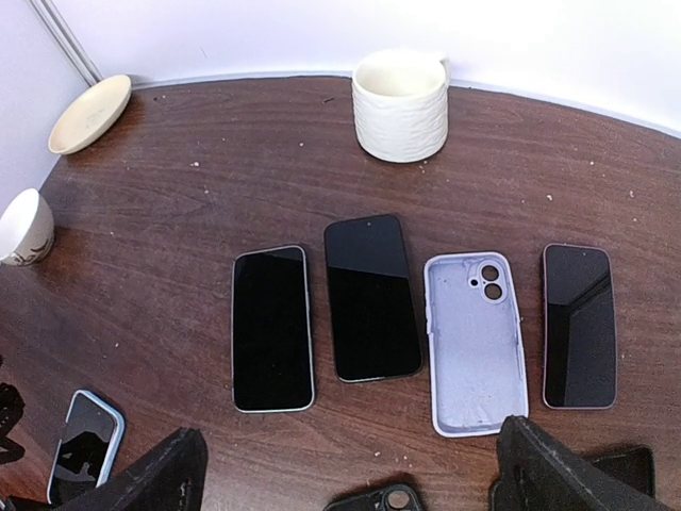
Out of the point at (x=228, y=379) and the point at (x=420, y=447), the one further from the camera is the point at (x=228, y=379).
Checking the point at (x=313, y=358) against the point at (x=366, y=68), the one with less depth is the point at (x=313, y=358).
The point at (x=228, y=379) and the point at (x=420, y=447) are 171 mm apart.
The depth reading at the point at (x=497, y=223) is 323 mm.
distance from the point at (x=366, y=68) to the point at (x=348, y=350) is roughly 273 mm
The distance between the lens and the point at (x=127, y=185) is 429 mm.
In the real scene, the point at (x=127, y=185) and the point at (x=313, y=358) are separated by 355 mm, point to point.
